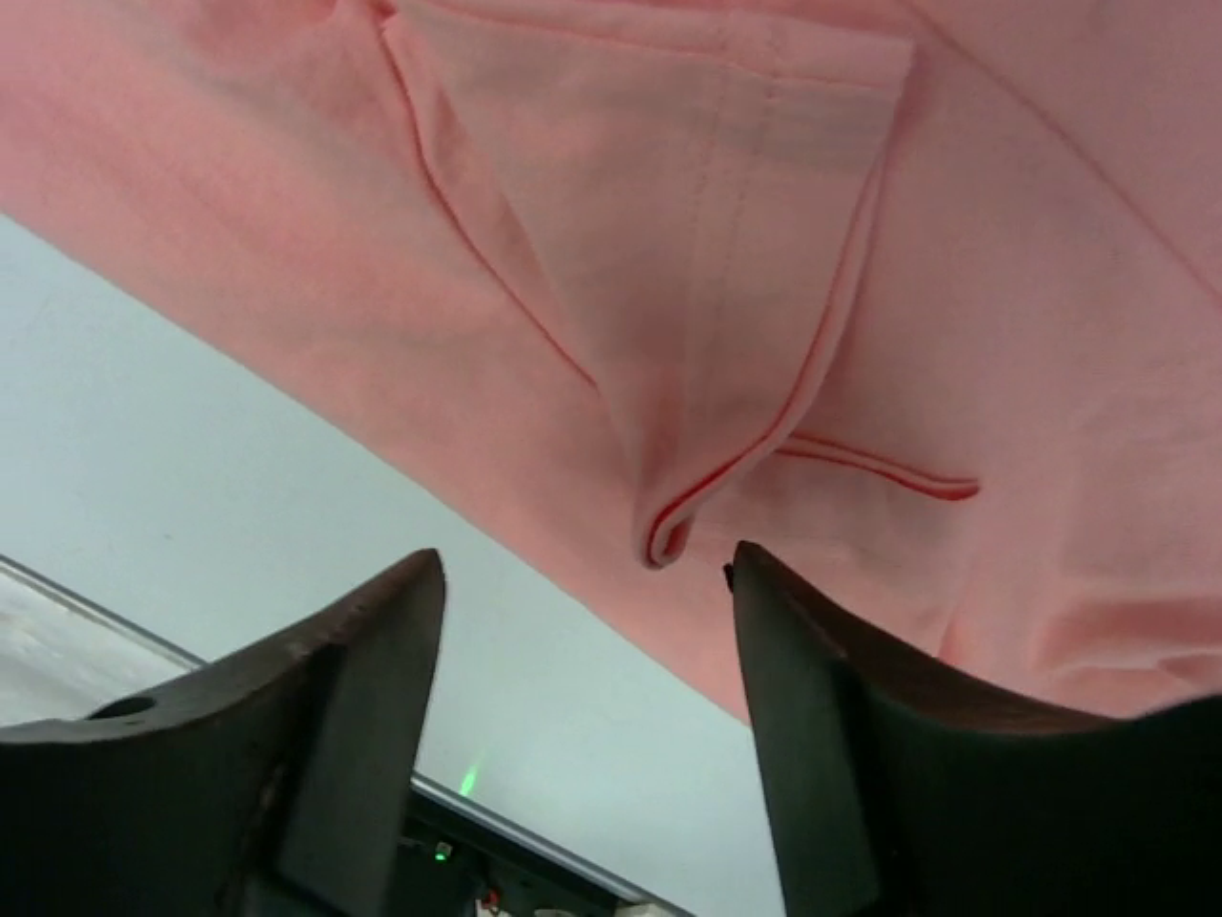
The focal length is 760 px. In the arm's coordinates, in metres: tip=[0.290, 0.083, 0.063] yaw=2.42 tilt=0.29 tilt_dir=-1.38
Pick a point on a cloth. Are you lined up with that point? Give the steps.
Cloth: at (842, 285)
Where the gripper would land: (627, 451)
Offset right in the image ≈ 0.040 m
Offset up in the image ≈ 0.053 m
Image right, in the arm's axes = (cos(yaw), sin(yaw)) = (cos(2.42), sin(2.42)) = (-0.751, 0.661)
Image up, in the arm's axes = (-sin(yaw), cos(yaw)) = (-0.661, -0.751)
Move = offset right × image right + offset up × image up = 0.040 × (-0.751, 0.661) + 0.053 × (-0.661, -0.751) = (-0.065, -0.013) m
Target = tip + move = (0.290, 0.083) + (-0.065, -0.013) = (0.225, 0.070) m
Length of the move = √((-0.065)² + (-0.013)²) = 0.066 m
Lined up (within 0.02 m)? 0.066 ≥ 0.02, so no
